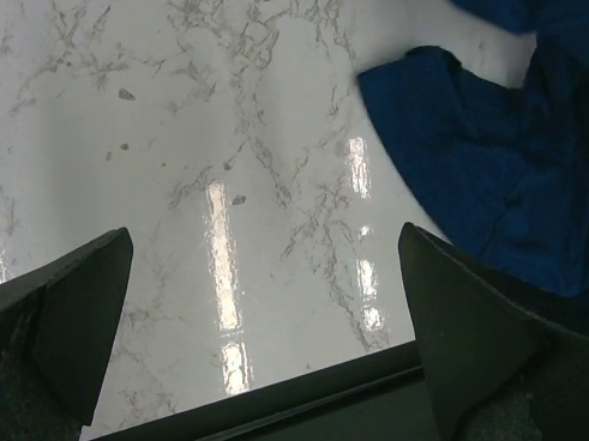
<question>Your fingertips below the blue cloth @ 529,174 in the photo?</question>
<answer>Yes</answer>
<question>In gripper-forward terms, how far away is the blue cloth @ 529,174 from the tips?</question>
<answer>Approximately 206 millimetres</answer>
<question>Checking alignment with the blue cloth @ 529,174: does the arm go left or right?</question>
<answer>Right</answer>
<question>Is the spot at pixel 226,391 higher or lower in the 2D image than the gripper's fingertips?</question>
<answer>Lower</answer>
